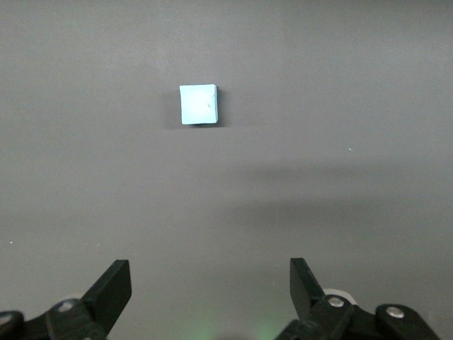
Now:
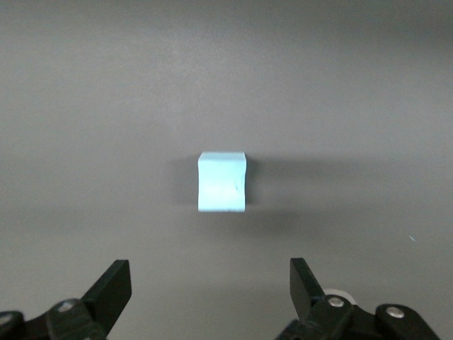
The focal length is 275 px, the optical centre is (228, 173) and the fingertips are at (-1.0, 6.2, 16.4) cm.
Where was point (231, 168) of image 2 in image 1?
[204, 91]
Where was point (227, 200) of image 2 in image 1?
[203, 115]
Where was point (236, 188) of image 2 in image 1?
[208, 106]
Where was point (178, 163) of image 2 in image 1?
[165, 97]
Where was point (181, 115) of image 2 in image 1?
[166, 58]
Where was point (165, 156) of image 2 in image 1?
[155, 91]
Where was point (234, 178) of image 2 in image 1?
[207, 99]
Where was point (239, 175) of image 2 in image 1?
[210, 96]
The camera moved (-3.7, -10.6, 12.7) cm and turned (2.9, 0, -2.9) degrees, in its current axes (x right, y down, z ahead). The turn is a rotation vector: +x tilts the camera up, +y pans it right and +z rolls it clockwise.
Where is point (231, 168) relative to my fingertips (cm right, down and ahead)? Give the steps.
Match in image 1: (204, 91)
Lens distortion: small
With the camera's turn undone = (204, 91) rotated by (-2.9, 0, 2.9) degrees = (208, 105)
Shift in y = 105 − 168 = -63 px
Pixels from centre = 105 − 173 = -68 px
Depth = (focal length × move down − pixels from centre × move ahead) ÷ shift = (275 × (-10.6) − (-68) × 12.7) ÷ (-63) = (-2915 − (-863.6)) ÷ (-63) = -2051.4 ÷ (-63) = 32.6 cm
Right of the camera = (x − centre x) × depth ÷ focal length = (231 − 228) × 32.6 ÷ 275 = 0.4 cm
Down from the camera = (y − centre y) × depth ÷ focal length = (168 − 173) × 32.6 ÷ 275 = -0.6 cm
From the fingertips = (right, down, depth) − fingertips = (0.4, -0.6, 32.6) − (-1.0, 6.2, 16.4) = (1.4, -6.8, 16.2) cm
Between the fingers? no
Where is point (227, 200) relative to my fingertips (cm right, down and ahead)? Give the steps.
Match in image 1: (203, 115)
Lens distortion: small
With the camera's turn undone = (203, 115) rotated by (-2.9, 0, 2.9) degrees = (206, 128)
Shift in y = 128 − 200 = -72 px
Pixels from centre = 128 − 173 = -45 px
Depth = (focal length × move down − pixels from centre × move ahead) ÷ shift = (275 × (-10.6) − (-45) × 12.7) ÷ (-72) = (-2915 − (-571.5)) ÷ (-72) = -2343.5 ÷ (-72) = 32.5 cm
Right of the camera = (x − centre x) × depth ÷ focal length = (227 − 228) × 32.5 ÷ 275 = -0.1 cm
Down from the camera = (y − centre y) × depth ÷ focal length = (200 − 173) × 32.5 ÷ 275 = 3.2 cm
From the fingertips = (right, down, depth) − fingertips = (-0.1, 3.2, 32.5) − (-1.0, 6.2, 16.4) = (0.9, -3.0, 16.1) cm
Between the fingers? no
